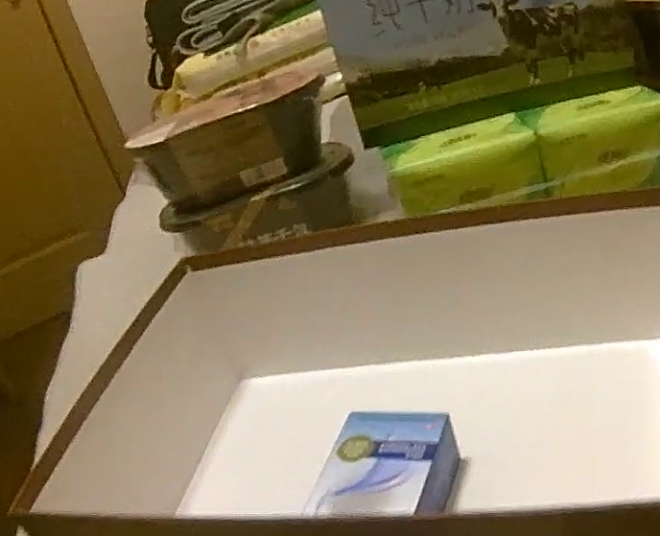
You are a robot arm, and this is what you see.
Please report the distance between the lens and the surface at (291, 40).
118.8 centimetres
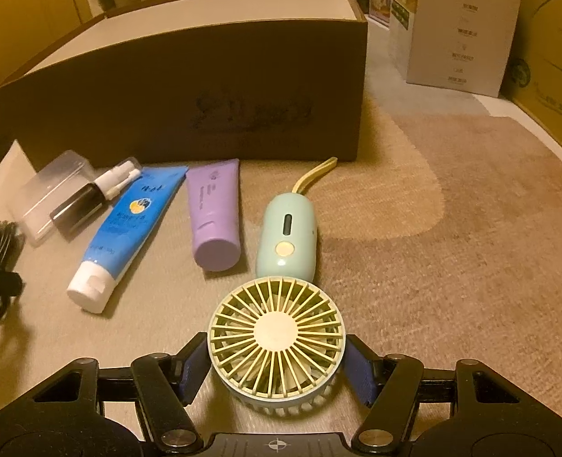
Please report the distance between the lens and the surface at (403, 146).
28.0 centimetres
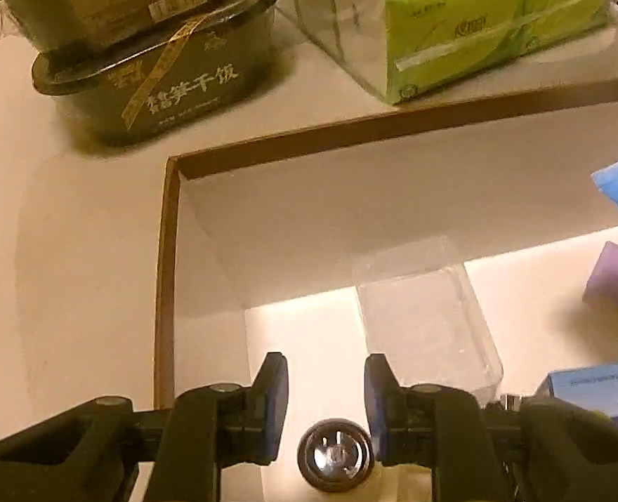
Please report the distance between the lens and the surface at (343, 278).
28.1 centimetres
